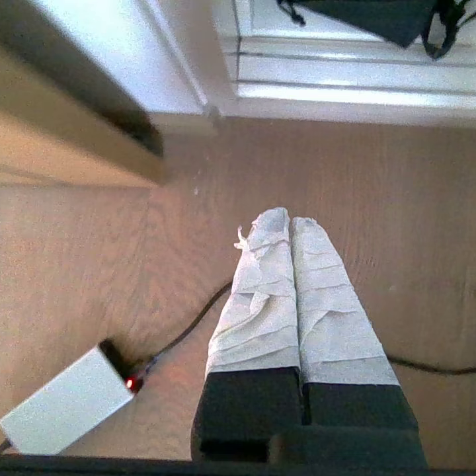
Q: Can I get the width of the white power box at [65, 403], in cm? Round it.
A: 10 cm
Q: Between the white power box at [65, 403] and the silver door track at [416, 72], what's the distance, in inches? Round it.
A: 29 in
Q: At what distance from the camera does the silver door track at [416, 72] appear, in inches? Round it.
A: 25 in
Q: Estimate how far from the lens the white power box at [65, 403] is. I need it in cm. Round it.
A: 67 cm
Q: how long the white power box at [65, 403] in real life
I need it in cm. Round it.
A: 22 cm
